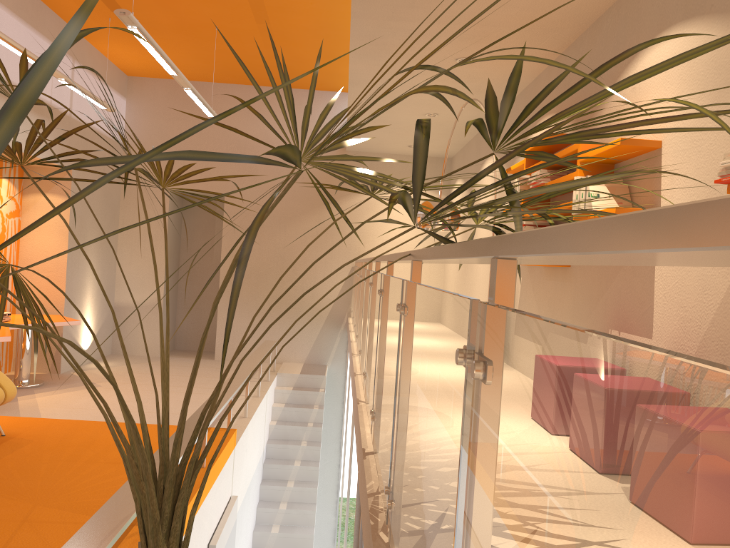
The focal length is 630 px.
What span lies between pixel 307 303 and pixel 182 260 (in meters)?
2.42

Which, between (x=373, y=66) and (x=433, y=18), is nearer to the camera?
(x=433, y=18)

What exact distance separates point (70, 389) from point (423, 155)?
7.12m

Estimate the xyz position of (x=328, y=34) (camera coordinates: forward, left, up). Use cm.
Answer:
(740, 43, 280)

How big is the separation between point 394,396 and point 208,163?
28.1 feet

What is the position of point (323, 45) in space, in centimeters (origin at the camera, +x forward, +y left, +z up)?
(778, 51, 281)

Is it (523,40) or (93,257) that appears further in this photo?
(93,257)

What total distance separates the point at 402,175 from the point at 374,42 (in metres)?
4.97

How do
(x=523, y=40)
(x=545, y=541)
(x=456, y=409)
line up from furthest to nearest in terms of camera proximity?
(x=523, y=40) → (x=456, y=409) → (x=545, y=541)

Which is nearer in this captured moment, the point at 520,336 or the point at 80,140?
the point at 520,336

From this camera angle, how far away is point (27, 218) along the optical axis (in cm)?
799

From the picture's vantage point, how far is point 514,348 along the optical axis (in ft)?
2.13

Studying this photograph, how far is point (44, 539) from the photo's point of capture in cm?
321

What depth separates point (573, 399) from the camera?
481mm

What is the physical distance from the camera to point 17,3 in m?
6.46

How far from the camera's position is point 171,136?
9786mm

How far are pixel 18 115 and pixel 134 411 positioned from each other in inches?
258

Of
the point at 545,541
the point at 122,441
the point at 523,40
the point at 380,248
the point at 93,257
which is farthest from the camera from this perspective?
the point at 380,248

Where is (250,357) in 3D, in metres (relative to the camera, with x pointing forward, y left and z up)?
(7.51, 1.36, -0.99)

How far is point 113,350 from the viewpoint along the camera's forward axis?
9.81 metres

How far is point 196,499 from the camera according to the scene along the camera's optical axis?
1.82 meters

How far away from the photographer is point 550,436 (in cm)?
52

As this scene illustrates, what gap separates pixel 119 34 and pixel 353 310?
4.52 meters
